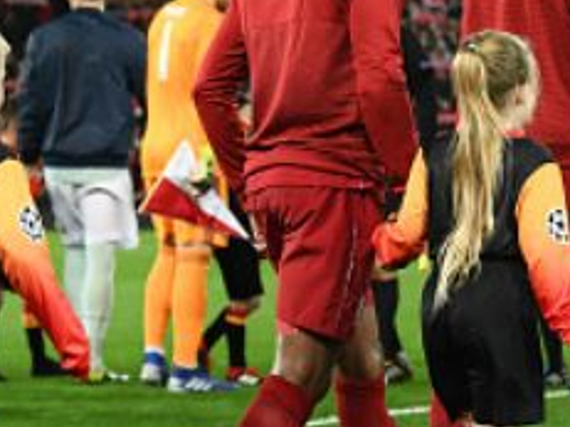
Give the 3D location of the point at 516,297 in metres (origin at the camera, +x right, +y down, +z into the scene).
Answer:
(0.62, 0.23, 7.04)

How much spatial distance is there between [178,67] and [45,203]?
1556 centimetres

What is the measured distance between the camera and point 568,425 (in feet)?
37.6

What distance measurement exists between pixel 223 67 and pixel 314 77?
497mm

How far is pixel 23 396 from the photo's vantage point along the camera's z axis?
13614mm

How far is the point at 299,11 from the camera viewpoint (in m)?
7.39

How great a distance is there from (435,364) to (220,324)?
6.82 m

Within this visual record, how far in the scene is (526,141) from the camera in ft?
23.5

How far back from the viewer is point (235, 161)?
26.0ft

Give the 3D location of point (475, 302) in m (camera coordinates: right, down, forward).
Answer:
(0.51, 0.24, 7.02)

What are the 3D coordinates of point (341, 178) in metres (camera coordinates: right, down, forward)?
(0.16, -0.10, 7.35)

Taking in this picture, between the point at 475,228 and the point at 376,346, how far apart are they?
24.6 inches

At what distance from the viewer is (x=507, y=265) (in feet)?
23.2

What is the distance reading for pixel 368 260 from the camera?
7372mm

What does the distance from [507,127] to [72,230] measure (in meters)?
7.69

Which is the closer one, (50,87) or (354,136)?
(354,136)

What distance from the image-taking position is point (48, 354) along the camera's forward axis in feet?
50.2

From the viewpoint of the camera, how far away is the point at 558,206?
278 inches

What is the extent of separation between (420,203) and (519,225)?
290 millimetres
